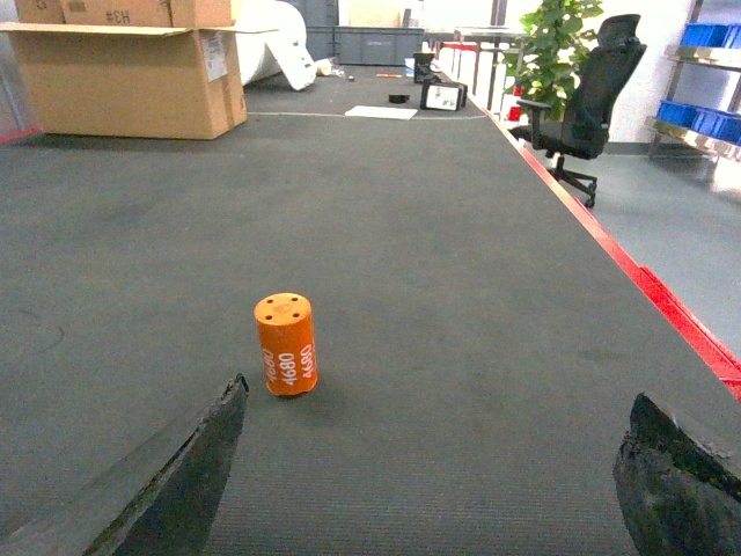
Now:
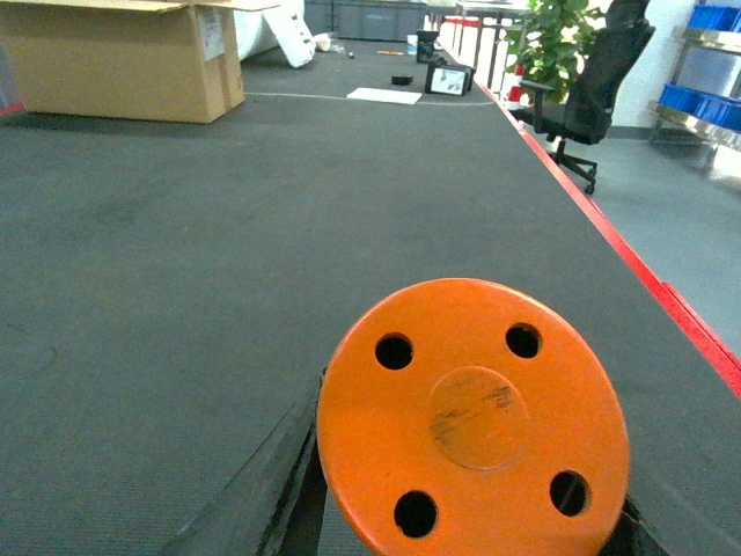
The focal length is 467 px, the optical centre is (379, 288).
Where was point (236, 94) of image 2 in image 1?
[239, 112]
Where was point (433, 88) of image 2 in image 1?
[428, 104]
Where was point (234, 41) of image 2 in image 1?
[236, 62]
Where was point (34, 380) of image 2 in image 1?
[42, 354]
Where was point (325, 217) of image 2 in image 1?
[319, 216]
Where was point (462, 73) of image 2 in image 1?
[456, 89]
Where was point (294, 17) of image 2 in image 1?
[296, 44]
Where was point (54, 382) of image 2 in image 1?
[61, 356]
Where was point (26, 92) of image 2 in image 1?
[41, 115]
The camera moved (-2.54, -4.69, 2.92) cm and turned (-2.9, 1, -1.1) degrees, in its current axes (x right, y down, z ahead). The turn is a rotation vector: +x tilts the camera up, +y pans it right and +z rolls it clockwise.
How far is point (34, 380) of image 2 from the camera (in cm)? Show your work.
In image 1: (42, 354)
Lens distortion: small
Without the rotation = (42, 354) rotated by (2.9, -1, 1.1) degrees = (30, 324)
Disparity in y = 324 - 380 = -56 px
Pixels from centre = 324 - 288 = 36 px
Depth = (focal length × move down - pixels from centre × move ahead) / disparity = (467 × (-4.69) - 36 × 2.92) / (-56) = (-2190.23 - 105.12) / (-56) = -2295.35 / (-56) = 41.0 cm
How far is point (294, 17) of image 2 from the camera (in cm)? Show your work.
In image 1: (296, 44)
Lens distortion: small
Without the rotation = (296, 44) rotated by (2.9, -1, 1.1) degrees = (290, 11)
Disparity in y = 11 - 17 = -6 px, too small to triangulate
Estimated depth ≈ 183.9 cm
